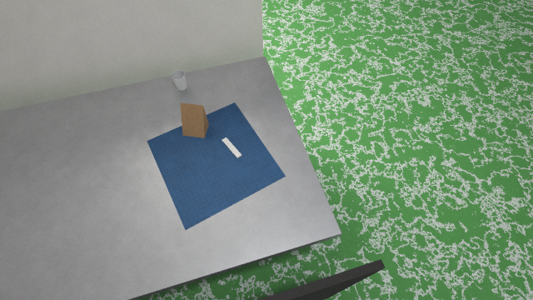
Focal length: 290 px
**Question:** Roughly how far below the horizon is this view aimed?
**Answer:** approximately 58 deg

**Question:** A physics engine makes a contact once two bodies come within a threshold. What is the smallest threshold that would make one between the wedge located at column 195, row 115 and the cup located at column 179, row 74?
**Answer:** approximately 165 mm

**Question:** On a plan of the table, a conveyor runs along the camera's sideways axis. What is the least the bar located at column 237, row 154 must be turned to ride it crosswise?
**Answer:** approximately 37 deg

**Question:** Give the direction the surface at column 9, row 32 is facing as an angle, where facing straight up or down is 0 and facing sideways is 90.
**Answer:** approximately 90 deg

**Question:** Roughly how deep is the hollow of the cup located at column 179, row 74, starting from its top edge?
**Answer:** approximately 67 mm

